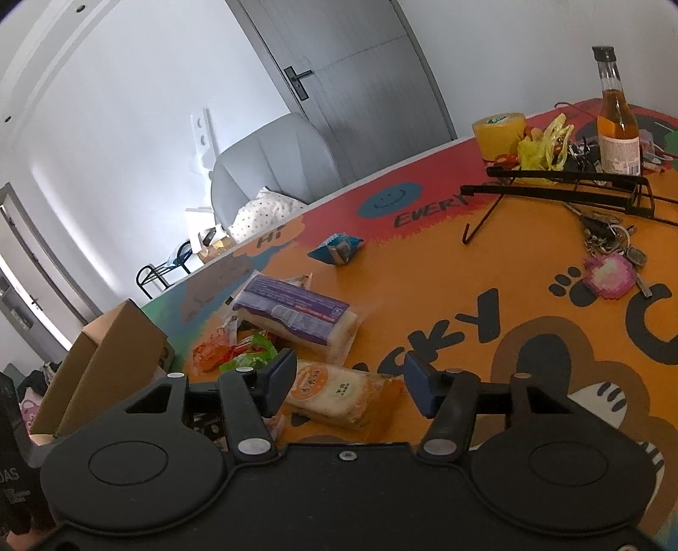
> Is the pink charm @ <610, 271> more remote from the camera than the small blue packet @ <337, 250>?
No.
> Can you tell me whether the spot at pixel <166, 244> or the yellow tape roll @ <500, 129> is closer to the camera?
The yellow tape roll @ <500, 129>.
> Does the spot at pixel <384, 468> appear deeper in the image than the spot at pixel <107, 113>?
No.
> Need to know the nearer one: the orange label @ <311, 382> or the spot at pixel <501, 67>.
The orange label @ <311, 382>.
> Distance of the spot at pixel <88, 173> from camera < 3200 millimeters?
Yes.
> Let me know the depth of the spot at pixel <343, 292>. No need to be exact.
318 millimeters.
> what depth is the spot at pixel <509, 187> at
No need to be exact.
300 millimeters.
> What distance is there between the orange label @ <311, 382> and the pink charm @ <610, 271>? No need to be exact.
234 millimeters.
